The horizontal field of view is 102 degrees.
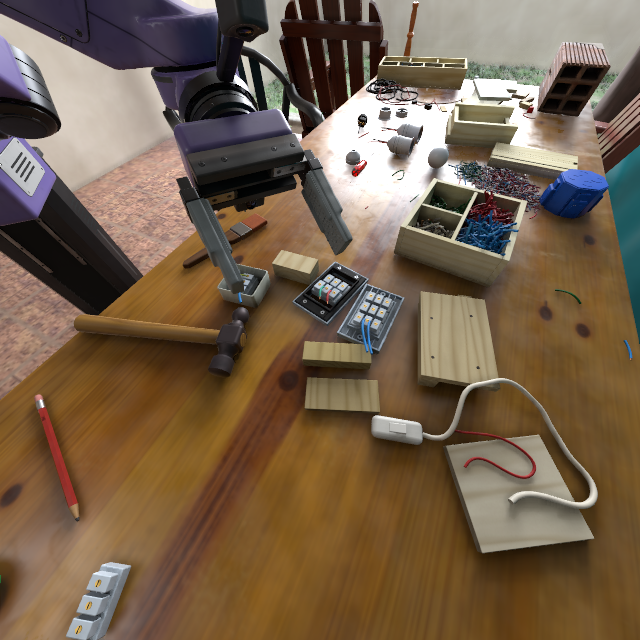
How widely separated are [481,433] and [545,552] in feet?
0.342

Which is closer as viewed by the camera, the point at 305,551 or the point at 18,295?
the point at 305,551

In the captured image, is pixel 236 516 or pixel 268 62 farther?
pixel 268 62

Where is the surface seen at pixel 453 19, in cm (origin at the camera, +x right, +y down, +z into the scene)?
(182.3, -410.3, 353.3)

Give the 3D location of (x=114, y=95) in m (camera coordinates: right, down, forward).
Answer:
(-1.684, -1.840, 2.120)

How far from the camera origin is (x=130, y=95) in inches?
87.21

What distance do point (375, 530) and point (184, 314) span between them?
0.372m

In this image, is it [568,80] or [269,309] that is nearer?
[269,309]

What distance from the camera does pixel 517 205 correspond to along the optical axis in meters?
0.449

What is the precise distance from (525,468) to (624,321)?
0.290m

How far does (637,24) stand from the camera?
2972 mm

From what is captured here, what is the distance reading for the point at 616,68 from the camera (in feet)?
10.674

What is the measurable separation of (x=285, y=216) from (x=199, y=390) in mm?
376

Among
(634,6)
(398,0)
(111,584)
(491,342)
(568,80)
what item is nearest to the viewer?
(111,584)

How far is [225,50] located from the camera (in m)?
0.184

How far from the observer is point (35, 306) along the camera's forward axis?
1431 millimetres

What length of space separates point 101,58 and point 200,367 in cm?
31.4

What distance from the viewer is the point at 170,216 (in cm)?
186.4

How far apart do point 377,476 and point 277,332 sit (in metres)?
0.219

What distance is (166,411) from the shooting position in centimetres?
32.0

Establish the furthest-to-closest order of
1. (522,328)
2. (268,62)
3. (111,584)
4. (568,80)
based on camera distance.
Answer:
(268,62) → (568,80) → (522,328) → (111,584)

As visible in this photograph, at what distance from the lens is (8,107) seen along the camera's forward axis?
1.212 feet

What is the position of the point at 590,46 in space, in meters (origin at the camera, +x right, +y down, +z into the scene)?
(0.816, -0.825, 0.780)
